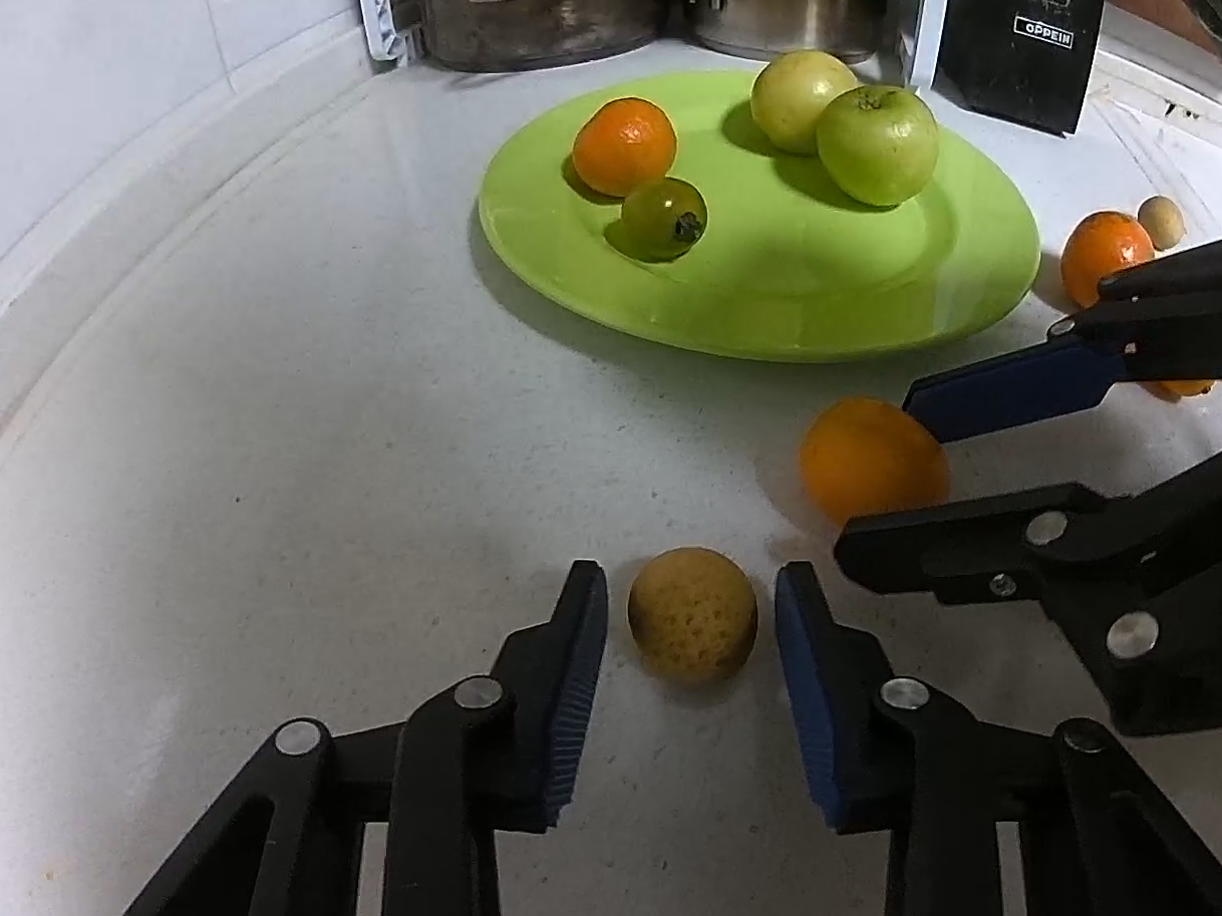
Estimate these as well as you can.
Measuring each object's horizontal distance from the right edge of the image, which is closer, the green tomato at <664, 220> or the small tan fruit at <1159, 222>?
the small tan fruit

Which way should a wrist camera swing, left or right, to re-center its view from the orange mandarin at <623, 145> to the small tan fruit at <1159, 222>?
right

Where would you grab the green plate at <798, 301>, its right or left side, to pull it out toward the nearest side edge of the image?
right

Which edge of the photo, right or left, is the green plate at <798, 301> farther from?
left

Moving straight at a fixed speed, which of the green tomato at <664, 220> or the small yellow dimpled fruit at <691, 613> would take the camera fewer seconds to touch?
the small yellow dimpled fruit

